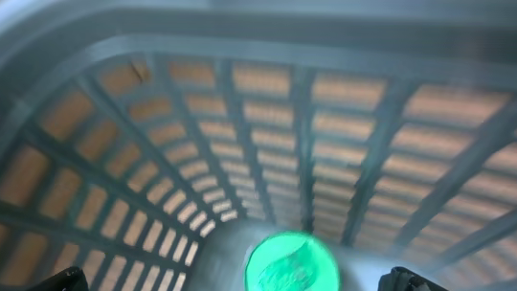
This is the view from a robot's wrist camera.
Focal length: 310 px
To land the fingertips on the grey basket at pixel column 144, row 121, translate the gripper 0.053 meters to the left, 0.021 meters up and 0.100 meters forward.
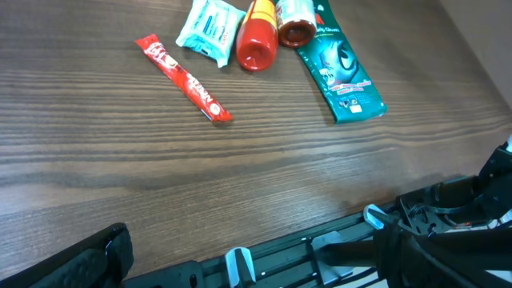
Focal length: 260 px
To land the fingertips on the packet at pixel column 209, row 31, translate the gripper 0.065 meters to the left, 0.055 meters up and 0.315 meters forward.
